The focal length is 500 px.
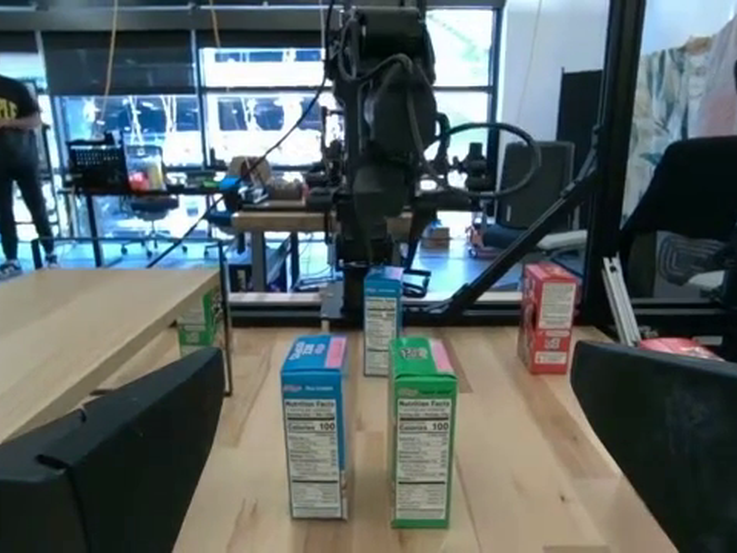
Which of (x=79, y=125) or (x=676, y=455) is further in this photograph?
(x=79, y=125)

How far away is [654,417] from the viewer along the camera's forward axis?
8.3cm

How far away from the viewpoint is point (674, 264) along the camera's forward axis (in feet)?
5.667

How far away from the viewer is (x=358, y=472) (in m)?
0.446

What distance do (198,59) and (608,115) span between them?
457.4cm

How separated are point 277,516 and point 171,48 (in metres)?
4.992

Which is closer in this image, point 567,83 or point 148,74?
point 567,83

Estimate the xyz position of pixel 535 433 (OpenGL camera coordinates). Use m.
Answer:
(0.168, -0.159, -0.505)

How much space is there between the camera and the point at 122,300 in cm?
42.4

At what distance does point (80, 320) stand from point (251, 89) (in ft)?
15.283

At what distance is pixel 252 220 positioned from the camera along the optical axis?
2.531 m

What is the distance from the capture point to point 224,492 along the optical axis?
41.7 cm

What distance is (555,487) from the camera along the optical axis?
1.400ft

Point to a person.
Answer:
[3, 146]

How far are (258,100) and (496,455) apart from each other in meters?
4.661

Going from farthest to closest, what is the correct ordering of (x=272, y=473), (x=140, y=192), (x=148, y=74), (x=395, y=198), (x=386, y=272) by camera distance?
(x=148, y=74)
(x=140, y=192)
(x=386, y=272)
(x=395, y=198)
(x=272, y=473)

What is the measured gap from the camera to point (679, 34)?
3.214m

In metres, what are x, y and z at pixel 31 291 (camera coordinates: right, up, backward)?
(-0.316, -0.014, -0.449)
